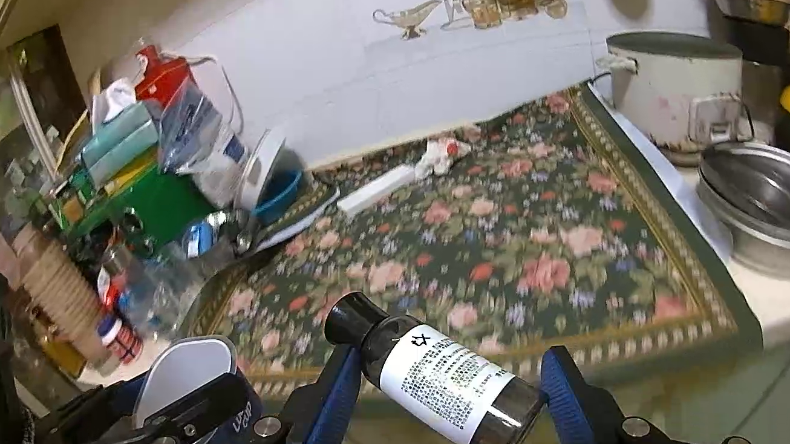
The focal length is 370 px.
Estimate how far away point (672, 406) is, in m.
0.400
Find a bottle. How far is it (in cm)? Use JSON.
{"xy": [463, 395], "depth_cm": 10.2}
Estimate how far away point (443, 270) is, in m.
0.462
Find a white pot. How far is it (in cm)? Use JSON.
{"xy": [674, 83], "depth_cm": 41.2}
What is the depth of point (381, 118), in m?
0.726
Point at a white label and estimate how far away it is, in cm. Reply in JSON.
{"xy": [432, 375], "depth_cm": 10.7}
